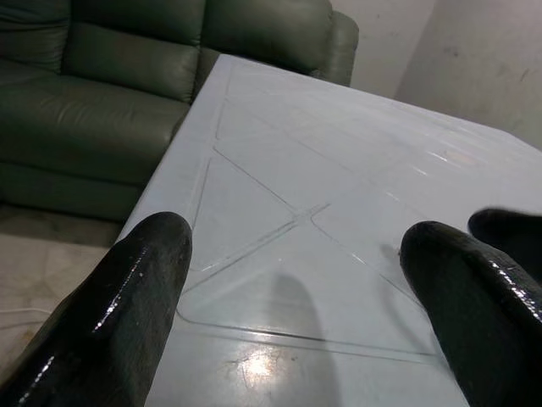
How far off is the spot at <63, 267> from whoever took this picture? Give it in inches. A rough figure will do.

Maybe 39 in.

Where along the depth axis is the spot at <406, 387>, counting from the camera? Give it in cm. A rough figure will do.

Depth: 14 cm.

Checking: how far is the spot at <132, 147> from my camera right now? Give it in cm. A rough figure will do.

95 cm from the camera.

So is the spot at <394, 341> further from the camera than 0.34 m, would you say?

No

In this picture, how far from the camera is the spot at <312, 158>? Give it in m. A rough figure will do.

It's 0.33 m away.

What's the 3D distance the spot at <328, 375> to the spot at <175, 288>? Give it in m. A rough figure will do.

Estimated: 0.08 m.

